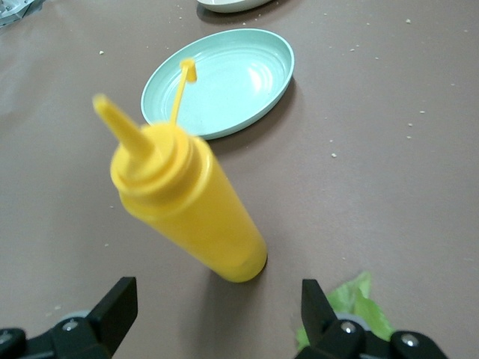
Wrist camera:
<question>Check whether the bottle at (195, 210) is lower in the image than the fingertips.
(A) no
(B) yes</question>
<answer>A</answer>
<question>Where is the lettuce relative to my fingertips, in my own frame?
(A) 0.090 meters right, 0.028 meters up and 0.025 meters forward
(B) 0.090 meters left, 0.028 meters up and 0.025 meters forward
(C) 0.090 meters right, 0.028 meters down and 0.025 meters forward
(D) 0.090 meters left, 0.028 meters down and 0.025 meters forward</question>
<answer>C</answer>
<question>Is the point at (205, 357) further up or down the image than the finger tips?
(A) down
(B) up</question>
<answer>A</answer>
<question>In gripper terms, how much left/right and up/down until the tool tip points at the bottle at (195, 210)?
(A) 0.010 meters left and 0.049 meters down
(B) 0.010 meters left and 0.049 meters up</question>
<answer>B</answer>
